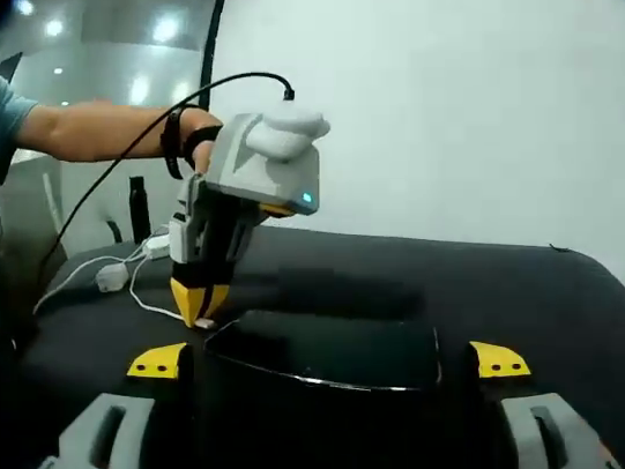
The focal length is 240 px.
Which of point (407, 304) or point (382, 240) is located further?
point (382, 240)

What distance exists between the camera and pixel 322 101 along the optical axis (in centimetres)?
59.3

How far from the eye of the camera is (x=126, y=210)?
0.867 metres

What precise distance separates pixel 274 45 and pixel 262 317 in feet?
2.955

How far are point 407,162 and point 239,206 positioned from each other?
0.407 m

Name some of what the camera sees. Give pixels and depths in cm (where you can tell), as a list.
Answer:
- dark bottle (138, 205): 61.3 cm
- phone (311, 339): 17.2 cm
- white charger block (112, 276)
- white cable (165, 312)

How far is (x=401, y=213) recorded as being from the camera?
51.1 cm

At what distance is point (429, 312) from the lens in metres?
0.190

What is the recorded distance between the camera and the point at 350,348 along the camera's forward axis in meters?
0.156

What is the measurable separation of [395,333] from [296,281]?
6.24 inches

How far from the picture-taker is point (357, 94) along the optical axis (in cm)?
52.2

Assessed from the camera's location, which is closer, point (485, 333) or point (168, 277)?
point (485, 333)

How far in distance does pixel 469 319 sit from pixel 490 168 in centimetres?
35.0

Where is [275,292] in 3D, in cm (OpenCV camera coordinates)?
(-4.2, 6.5, 26.6)

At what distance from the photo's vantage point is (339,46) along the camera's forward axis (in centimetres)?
52.3

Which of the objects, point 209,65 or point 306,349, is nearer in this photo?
point 306,349

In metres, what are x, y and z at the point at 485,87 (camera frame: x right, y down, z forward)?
(0.336, -0.296, 0.324)

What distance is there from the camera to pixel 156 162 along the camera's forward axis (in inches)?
37.15
